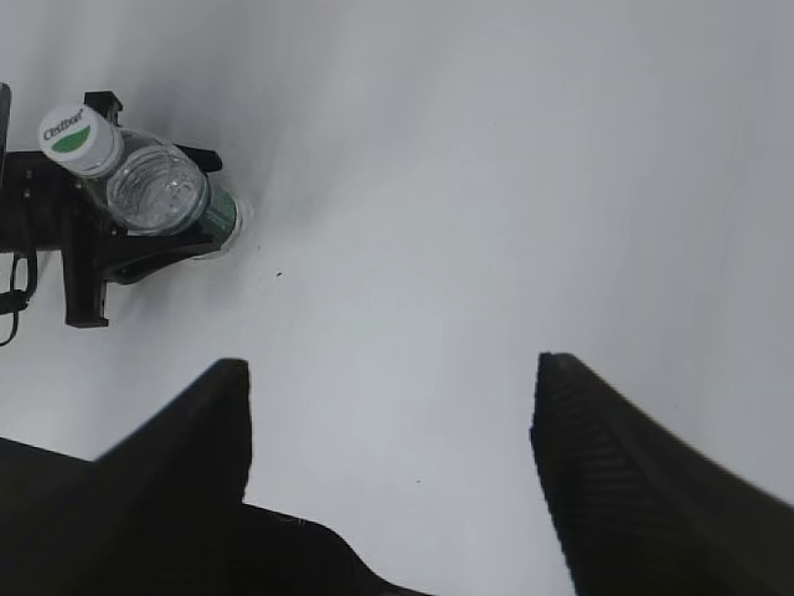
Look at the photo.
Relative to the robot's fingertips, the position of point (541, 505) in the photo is lower.
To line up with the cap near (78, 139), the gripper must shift left.
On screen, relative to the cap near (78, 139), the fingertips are lower.
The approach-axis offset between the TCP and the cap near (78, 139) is 8 in.
